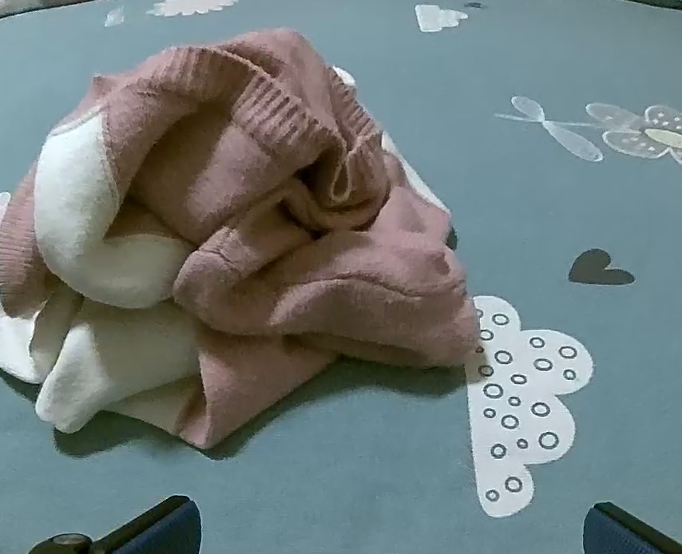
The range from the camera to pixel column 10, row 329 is 12 in.
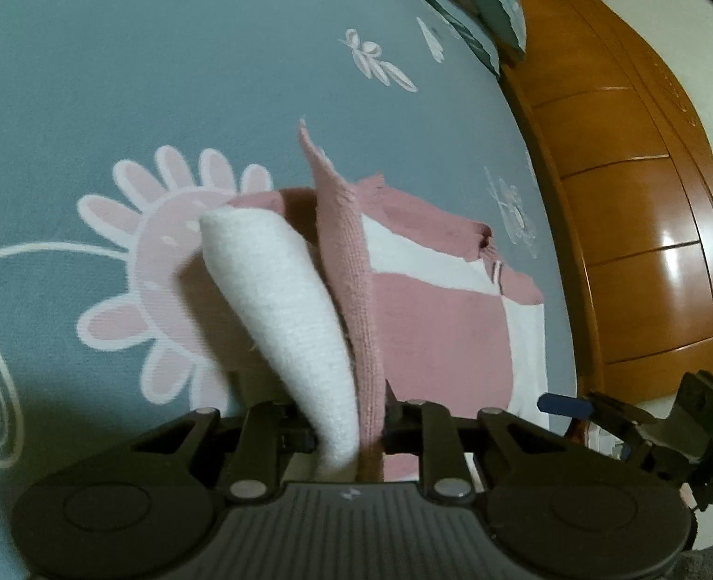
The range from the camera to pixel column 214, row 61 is 6 in.
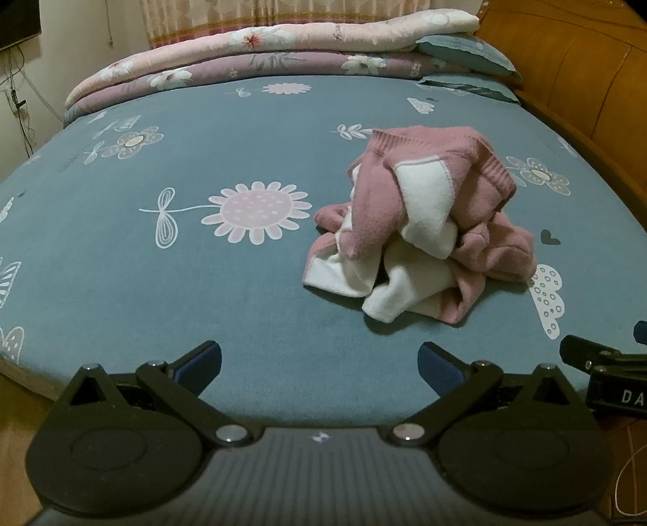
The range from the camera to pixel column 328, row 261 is 12 in.
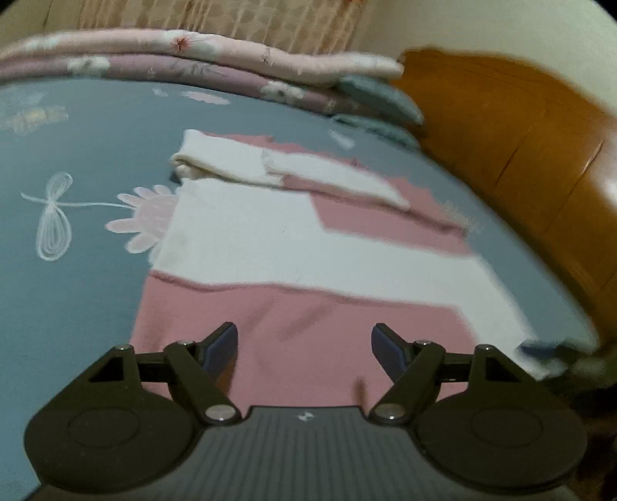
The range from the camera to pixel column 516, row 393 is 2 in.
